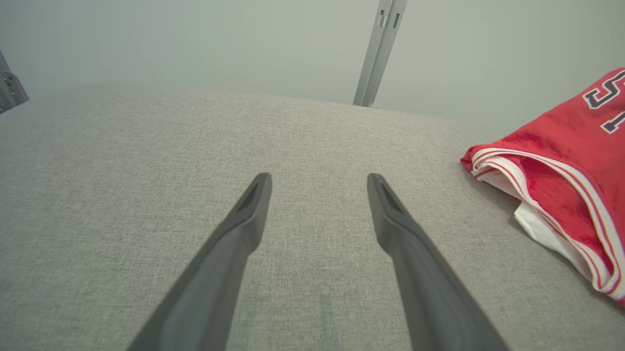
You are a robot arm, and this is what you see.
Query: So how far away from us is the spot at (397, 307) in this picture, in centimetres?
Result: Estimated at 15.5 cm.
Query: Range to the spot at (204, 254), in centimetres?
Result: Close to 6.6 cm.
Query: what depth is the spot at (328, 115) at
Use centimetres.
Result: Looks like 36.2 cm.
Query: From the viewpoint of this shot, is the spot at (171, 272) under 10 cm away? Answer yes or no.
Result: no
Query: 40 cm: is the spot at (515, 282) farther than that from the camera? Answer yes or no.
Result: no
